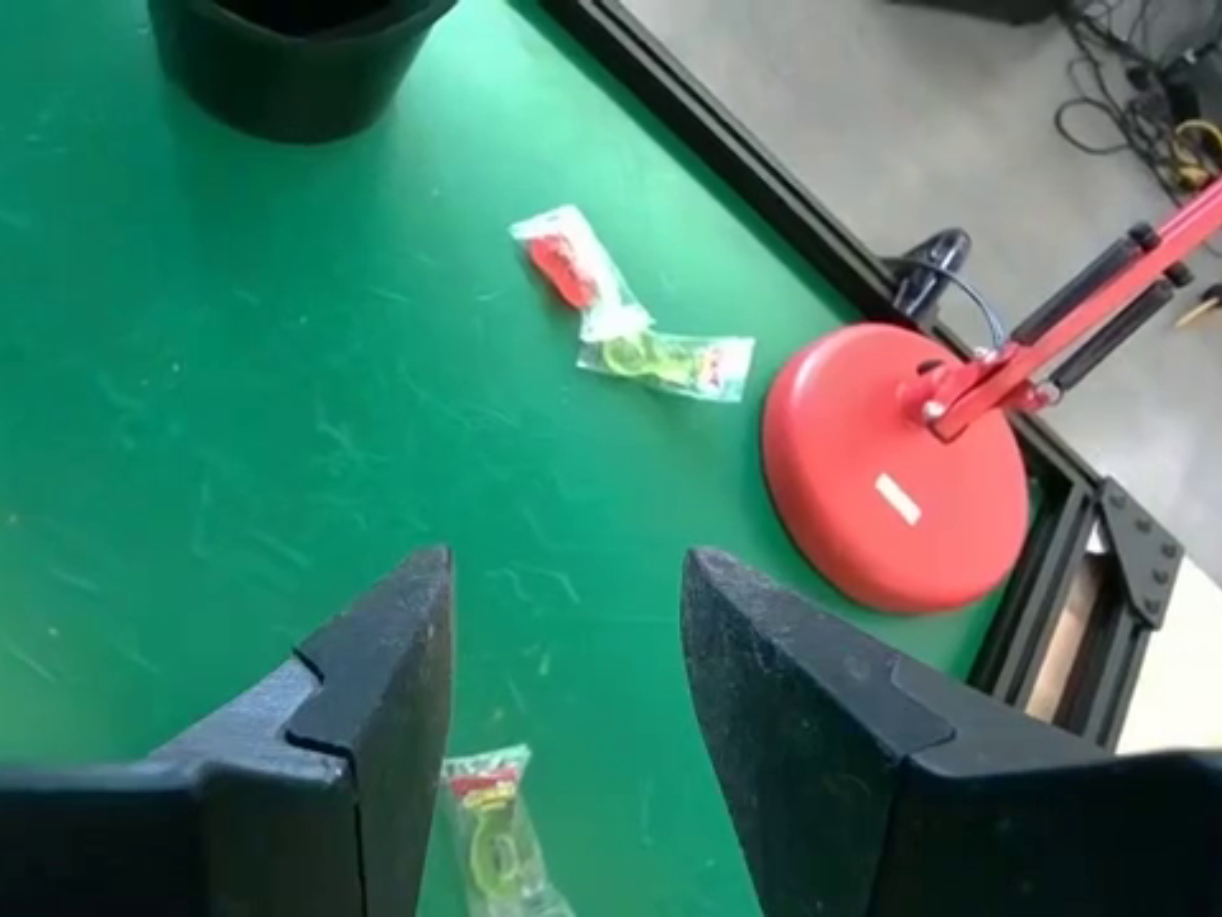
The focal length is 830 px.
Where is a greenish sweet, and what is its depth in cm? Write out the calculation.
Pixel: (492, 821)
Opposite edges: (454, 849), (536, 831)
Size in pixels = sqrt((536 - 454)**2 + (849 - 831)**2) = 84 px
Physical size ~ 3.1 cm
Distance = focal length * physical size / size in pixels = 830 * 3.1 / 84 = 30.6 cm
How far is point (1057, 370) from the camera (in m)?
0.345
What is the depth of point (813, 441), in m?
0.385
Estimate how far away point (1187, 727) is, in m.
0.437
